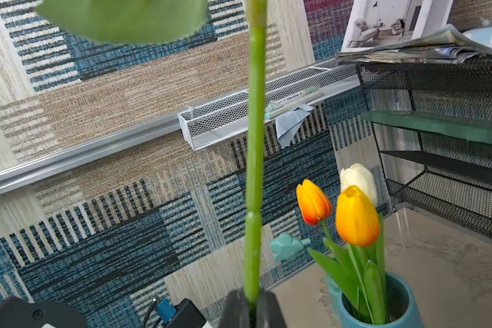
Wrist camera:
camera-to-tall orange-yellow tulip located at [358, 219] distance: 236 mm.
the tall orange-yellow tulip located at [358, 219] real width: 35 mm.
